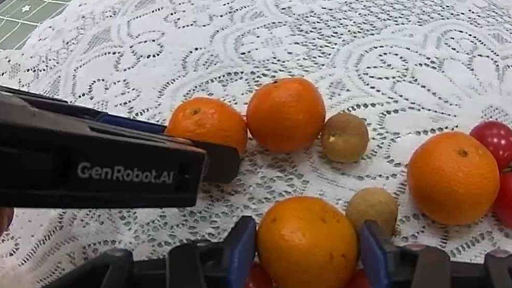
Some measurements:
1. Moving the kiwi the greatest distance sideways to touch a side border, which border, left or right, would it touch?
left
2. If only the right half of the picture were kept, would the kiwi be cropped out?
no
